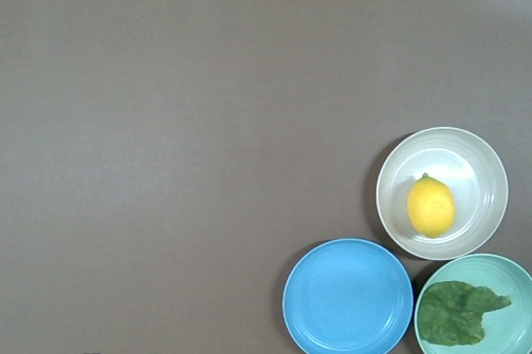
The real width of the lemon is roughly 0.070 meters.
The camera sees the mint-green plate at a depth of 0.635 meters.
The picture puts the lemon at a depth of 0.569 meters.
